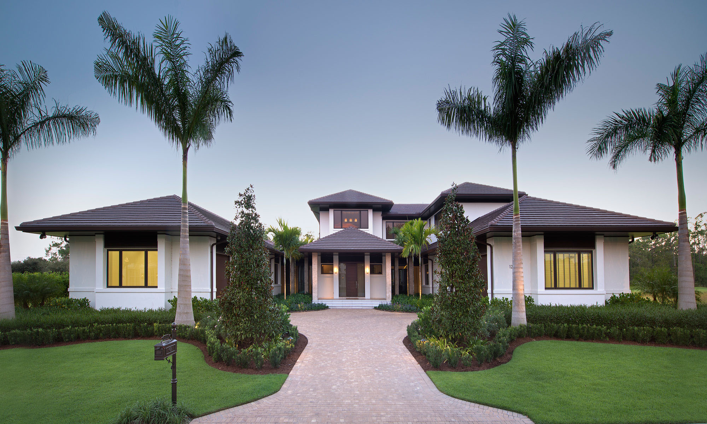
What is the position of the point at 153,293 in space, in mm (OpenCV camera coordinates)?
(-7927, 3231, 14148)

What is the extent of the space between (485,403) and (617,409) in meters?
1.96

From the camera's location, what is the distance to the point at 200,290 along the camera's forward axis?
47.4 feet

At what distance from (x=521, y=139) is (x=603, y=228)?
6330 mm

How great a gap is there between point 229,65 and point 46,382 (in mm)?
8994

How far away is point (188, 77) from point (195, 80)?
7.7 inches

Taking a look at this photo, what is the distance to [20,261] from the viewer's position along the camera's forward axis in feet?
93.8

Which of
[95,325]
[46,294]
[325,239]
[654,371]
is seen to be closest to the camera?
[654,371]

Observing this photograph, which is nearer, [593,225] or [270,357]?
[270,357]

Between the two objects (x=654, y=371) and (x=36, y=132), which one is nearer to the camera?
(x=654, y=371)

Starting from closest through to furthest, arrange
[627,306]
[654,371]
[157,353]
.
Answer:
1. [157,353]
2. [654,371]
3. [627,306]

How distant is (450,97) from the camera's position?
38.3 feet

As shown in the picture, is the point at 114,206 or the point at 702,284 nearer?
the point at 114,206

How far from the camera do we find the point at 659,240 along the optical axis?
4253 cm

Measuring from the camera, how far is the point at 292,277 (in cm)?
2370

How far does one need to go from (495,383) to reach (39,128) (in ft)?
48.8

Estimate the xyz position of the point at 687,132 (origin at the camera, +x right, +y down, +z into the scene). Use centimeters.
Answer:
(1072, -256, 1145)

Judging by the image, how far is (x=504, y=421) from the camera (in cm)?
518

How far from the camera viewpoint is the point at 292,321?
1496cm

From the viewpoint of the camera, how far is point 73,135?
1205 cm

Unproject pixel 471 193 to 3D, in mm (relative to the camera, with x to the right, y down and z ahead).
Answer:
(7407, -1170, 22484)

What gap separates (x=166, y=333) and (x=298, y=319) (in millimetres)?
6005

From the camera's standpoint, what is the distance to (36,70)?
36.3 ft
